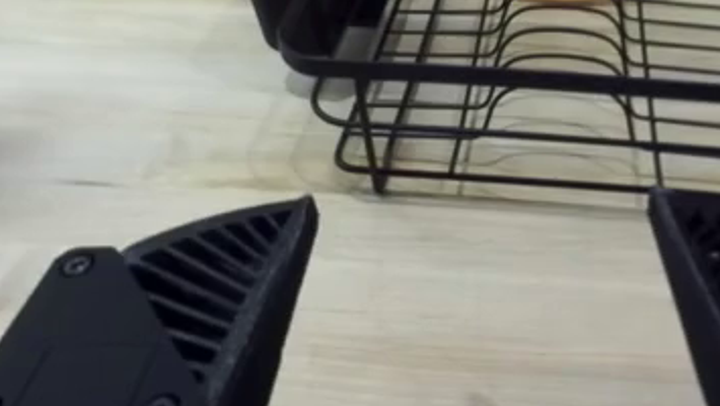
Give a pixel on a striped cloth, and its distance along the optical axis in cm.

Striped cloth not visible

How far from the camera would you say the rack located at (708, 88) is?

Approx. 29.9 cm

